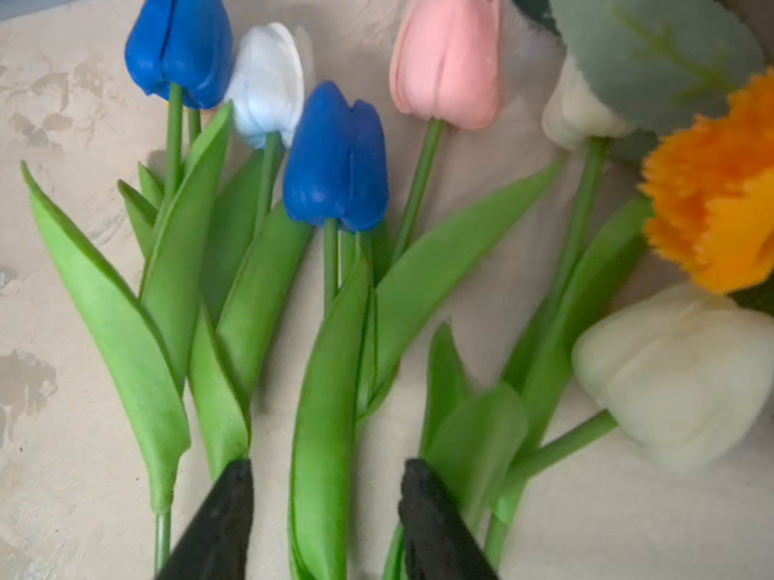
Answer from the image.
A scanner reads this picture one horizontal line at a time, beginning with the bottom line. Which of the green stem at 178,92 or the white tulip at 677,363 does it reach first? Answer: The white tulip
If I draw an arrow from the white tulip at 677,363 to the gripper, does it point left or right? Answer: Left
After turning the image 90 degrees clockwise, is the white tulip at 677,363 above or below the green stem at 178,92? Answer: Below
If the photo is revealed on screen with a downward wipe, which of the white tulip at 677,363 or the green stem at 178,92 shows up first? Answer: The green stem
